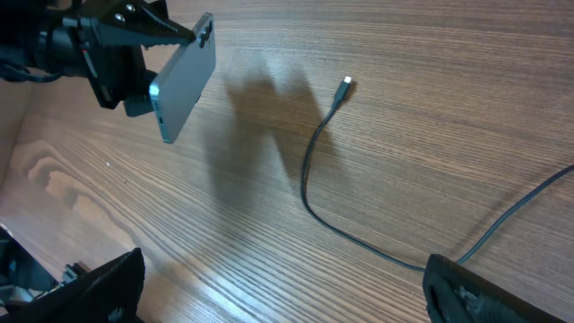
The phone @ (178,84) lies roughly twenty-three centimetres from the fingertips.
